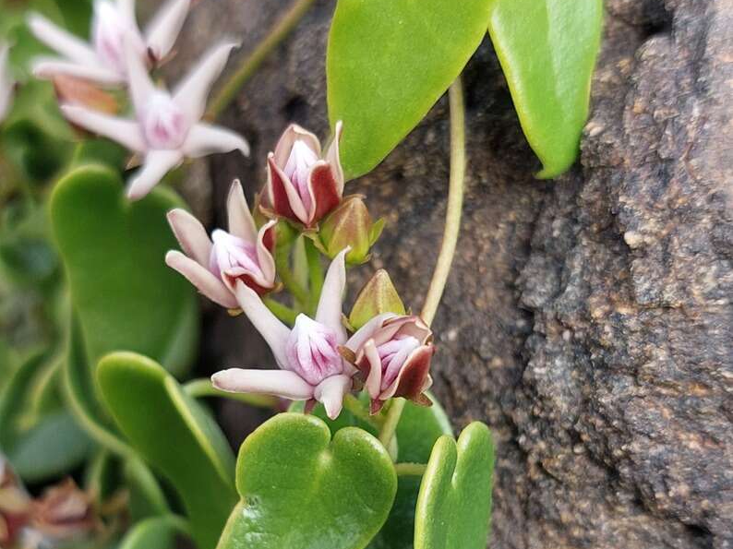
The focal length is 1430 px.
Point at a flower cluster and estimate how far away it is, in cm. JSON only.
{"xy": [303, 333], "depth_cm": 13.3}
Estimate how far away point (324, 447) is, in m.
0.132
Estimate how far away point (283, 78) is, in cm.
18.2
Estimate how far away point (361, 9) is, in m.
0.137
